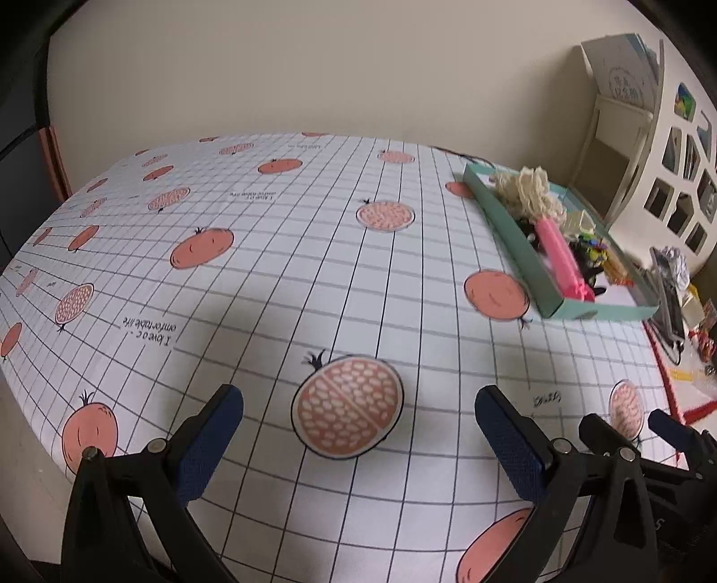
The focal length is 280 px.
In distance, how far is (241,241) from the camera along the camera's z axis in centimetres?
24.9

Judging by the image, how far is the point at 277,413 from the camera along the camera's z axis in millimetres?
148

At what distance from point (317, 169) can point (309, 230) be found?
16.8 centimetres

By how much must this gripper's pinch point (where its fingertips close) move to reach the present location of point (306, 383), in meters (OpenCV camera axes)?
(-0.031, 0.011, 0.032)

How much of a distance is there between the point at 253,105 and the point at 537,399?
790 mm

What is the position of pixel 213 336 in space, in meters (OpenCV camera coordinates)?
(-0.103, 0.020, 0.178)

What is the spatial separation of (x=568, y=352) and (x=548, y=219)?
143 millimetres

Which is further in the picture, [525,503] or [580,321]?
[580,321]

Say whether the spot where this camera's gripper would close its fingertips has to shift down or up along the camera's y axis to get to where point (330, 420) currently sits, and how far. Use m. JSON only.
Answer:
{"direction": "down", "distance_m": 0.030}

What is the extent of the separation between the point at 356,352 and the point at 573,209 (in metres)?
0.48

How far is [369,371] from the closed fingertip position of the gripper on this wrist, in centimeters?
4.1

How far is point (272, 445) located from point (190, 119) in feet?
2.85

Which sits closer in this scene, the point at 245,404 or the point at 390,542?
the point at 390,542

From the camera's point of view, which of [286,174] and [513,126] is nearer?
[286,174]

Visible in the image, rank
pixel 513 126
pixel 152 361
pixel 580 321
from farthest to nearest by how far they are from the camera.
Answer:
pixel 513 126, pixel 580 321, pixel 152 361

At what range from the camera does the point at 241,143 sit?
1.574ft

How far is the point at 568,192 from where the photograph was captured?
36.8 centimetres

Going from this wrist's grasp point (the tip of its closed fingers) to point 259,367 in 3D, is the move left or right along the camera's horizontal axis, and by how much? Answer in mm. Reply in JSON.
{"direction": "left", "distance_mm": 63}

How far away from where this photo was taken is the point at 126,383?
143 mm

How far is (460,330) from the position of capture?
19.5 cm

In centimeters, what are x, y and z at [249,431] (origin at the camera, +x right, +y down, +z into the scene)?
(-6.2, 7.1, 13.9)

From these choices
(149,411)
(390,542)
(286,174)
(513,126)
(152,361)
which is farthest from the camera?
(513,126)

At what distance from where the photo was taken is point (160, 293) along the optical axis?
200 millimetres

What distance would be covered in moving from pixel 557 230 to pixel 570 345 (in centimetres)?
12.3

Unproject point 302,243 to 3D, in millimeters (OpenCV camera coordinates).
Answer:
(-52, -60, 250)

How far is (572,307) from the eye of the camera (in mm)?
190

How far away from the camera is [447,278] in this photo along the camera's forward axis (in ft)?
0.76
